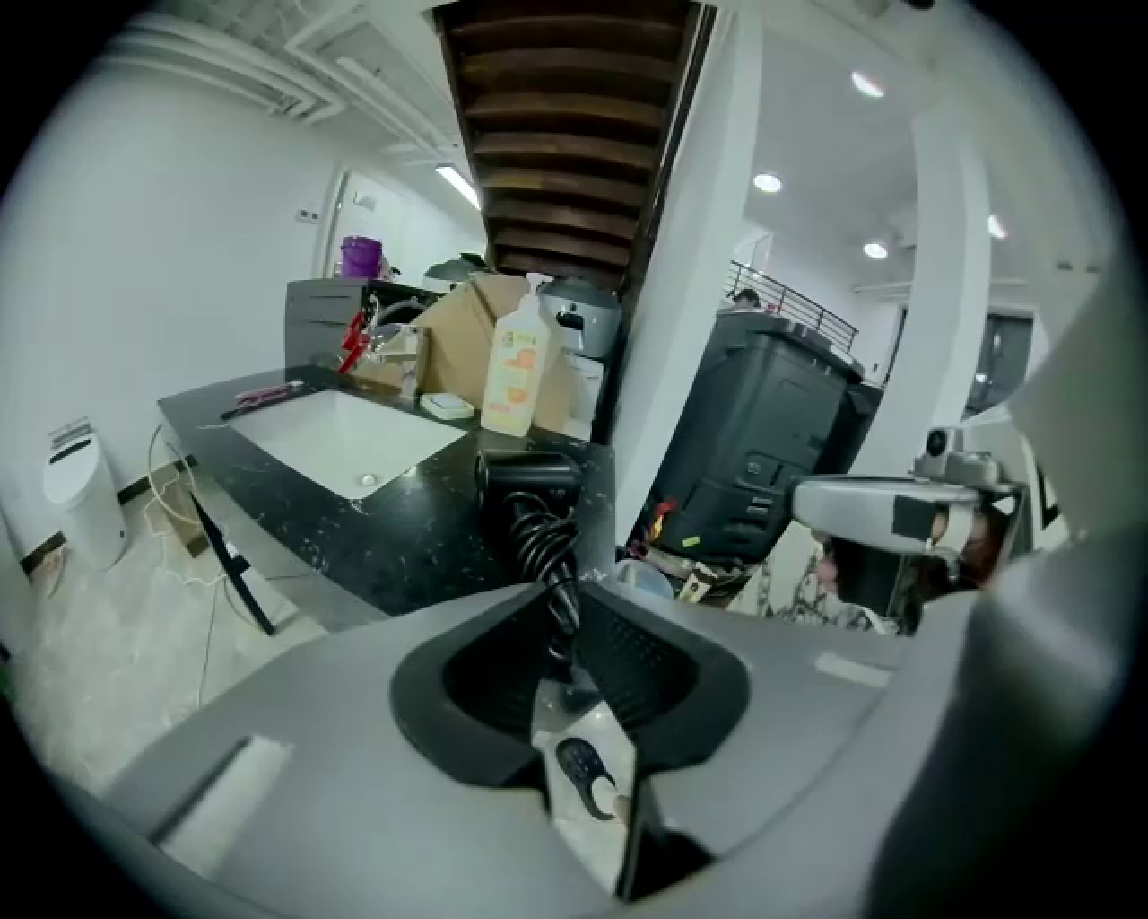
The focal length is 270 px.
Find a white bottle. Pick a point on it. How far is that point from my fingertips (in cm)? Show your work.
Where the fingertips would meet: pixel (587, 578), depth ≈ 11.0 cm
White bottle: pixel (521, 345), depth ≈ 46.5 cm
Forward = object depth − fingertip depth = 46.5 − 11.0 = 35.5 cm
Right of the fingertips ≈ -9.4 cm
Down from the fingertips ≈ -25.0 cm
Straight-line distance = √(forward² + right² + down²) = √(35.5² + (-9.4)² + (-25.0)²) = 44.4 cm
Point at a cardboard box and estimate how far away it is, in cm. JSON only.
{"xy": [460, 323], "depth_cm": 53.2}
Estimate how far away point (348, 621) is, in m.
0.15
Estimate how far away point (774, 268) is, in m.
3.55
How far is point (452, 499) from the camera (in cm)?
31.1
